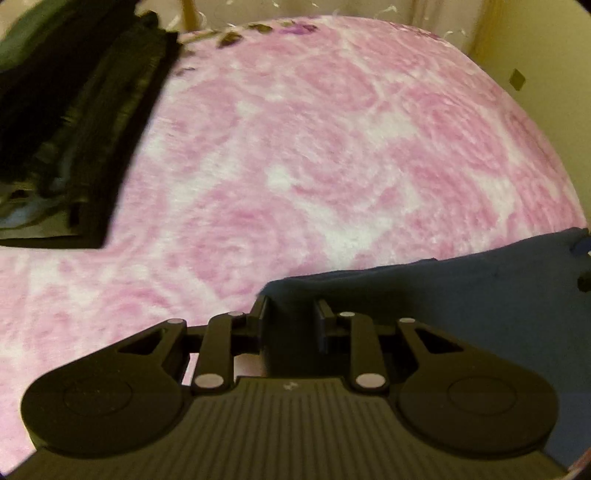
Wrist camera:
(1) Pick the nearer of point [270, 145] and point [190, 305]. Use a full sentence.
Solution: Between point [270, 145] and point [190, 305], the one closer to the camera is point [190, 305].
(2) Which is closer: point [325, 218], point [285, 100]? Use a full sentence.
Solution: From the camera's viewpoint, the closer of point [325, 218] and point [285, 100] is point [325, 218].
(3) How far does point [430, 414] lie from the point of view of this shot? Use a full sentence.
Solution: From the lens, point [430, 414] is about 1.7 inches away.
